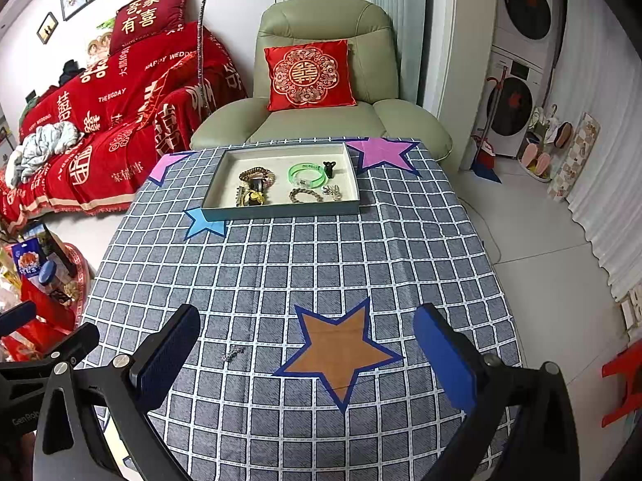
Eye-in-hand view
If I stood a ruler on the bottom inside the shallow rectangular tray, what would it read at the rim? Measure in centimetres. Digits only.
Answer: 2.6
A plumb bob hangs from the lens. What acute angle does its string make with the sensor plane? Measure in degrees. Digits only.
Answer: 51
